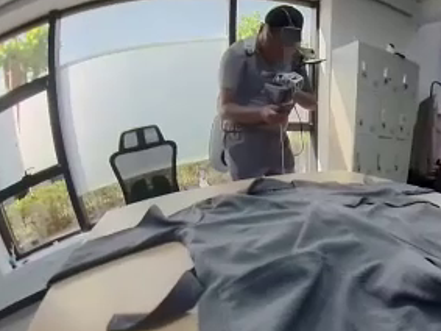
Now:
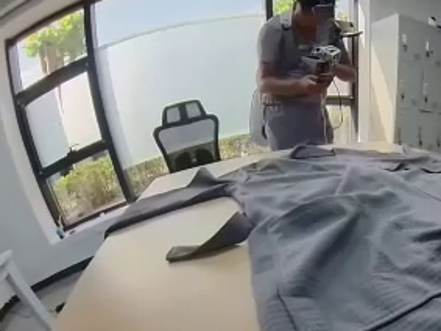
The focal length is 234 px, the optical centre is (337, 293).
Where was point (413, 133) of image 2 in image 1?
[372, 159]
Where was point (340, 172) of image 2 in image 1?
[300, 211]
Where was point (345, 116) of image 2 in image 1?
[305, 142]
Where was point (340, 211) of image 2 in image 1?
[301, 273]
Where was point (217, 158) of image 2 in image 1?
[174, 186]
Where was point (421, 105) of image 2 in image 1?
[379, 131]
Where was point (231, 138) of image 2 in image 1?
[190, 163]
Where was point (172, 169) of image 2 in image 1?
[127, 196]
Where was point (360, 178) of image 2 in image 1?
[322, 223]
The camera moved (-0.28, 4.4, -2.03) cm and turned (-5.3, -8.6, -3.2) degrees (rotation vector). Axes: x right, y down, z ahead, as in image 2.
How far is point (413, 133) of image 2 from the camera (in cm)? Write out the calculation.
Match in image 1: (372, 159)
Lens distortion: too large to triangulate
Depth by eye ≈ 203.4 cm
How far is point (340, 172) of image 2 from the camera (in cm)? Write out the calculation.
Match in image 1: (300, 211)
Lens distortion: too large to triangulate
Depth by eye ≈ 47.2 cm
